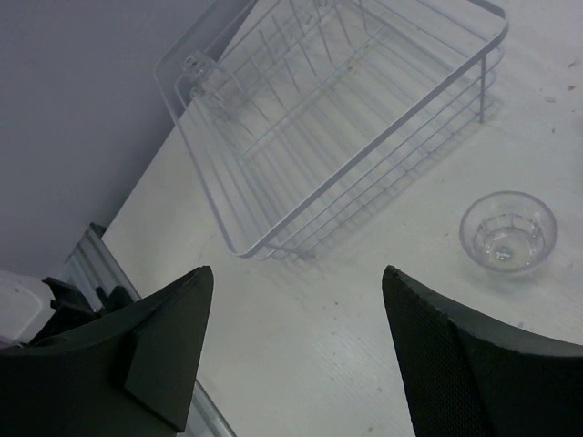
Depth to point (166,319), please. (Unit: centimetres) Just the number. 9.7
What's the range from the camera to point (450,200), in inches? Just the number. 14.3
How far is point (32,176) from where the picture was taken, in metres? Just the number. 0.603
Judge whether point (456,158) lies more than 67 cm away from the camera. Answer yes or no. no
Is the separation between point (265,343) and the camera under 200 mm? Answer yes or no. no
